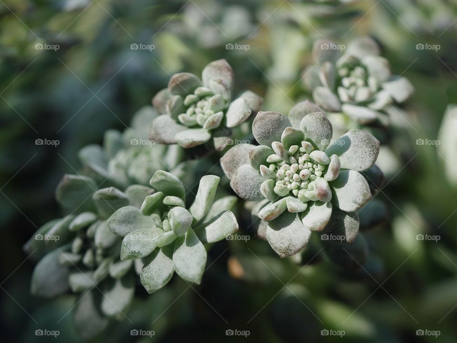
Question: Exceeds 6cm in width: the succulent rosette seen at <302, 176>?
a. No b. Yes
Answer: a

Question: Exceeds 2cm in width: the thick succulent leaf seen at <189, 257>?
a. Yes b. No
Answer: b

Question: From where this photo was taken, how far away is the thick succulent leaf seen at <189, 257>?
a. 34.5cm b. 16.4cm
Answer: b

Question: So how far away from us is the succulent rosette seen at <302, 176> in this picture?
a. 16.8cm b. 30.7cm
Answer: a

